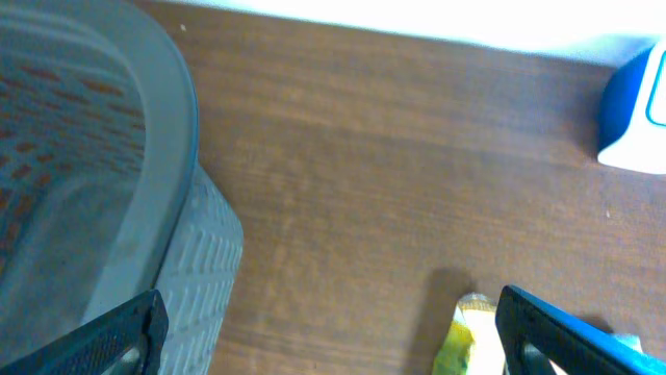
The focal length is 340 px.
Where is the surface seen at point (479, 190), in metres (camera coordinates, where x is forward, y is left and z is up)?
(0.404, -0.173, -0.002)

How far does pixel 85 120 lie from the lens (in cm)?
26.3

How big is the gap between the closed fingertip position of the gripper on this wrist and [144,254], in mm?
71

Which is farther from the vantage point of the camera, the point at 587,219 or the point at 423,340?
the point at 587,219

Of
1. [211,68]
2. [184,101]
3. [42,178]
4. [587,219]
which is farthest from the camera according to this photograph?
[211,68]

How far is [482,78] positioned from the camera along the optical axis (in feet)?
1.450

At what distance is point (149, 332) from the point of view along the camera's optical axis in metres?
0.087

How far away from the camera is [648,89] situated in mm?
354

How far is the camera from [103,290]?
116mm

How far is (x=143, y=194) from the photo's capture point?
12.4cm

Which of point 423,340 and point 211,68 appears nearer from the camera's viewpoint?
point 423,340

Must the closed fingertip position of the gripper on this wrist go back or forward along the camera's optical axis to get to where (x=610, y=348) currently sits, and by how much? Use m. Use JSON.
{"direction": "back", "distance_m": 0.032}

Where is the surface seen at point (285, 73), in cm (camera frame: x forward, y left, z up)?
(44.7, 6.5, 15.2)

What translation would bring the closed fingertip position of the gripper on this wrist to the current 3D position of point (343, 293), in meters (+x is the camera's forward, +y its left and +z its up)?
(0.281, -0.011, -0.083)

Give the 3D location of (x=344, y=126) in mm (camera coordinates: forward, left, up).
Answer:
(427, -13, 78)

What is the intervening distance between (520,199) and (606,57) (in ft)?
0.748

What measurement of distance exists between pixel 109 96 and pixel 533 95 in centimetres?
46.3

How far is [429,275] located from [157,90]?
1.092ft

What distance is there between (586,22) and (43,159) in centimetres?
62.8

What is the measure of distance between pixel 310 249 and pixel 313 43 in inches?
10.88

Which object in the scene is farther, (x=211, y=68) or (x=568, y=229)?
(x=211, y=68)

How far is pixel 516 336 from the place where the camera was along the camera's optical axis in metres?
0.086

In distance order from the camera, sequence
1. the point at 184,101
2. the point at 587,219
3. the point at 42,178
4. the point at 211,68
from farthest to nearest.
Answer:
the point at 211,68 → the point at 587,219 → the point at 42,178 → the point at 184,101

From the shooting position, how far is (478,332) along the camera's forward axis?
330 millimetres

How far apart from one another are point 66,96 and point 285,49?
28.5 centimetres

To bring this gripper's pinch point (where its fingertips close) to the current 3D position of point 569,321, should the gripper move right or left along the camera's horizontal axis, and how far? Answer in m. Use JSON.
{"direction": "right", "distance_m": 0.053}

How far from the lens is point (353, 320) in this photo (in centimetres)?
36.9
